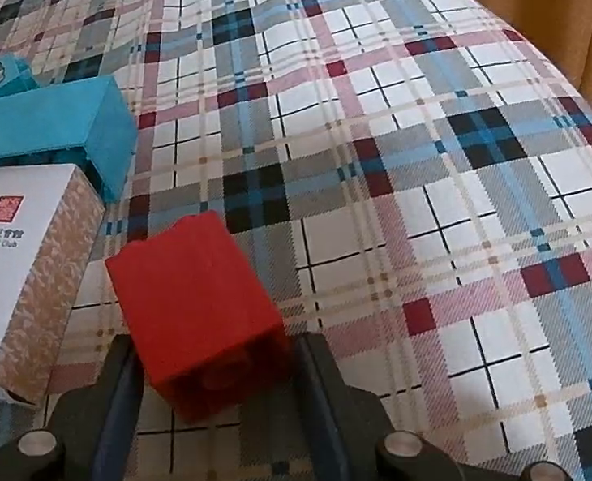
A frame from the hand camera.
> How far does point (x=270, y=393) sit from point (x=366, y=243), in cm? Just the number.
5.1
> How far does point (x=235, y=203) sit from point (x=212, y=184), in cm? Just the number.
1.3
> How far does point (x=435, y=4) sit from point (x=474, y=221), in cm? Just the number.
12.4
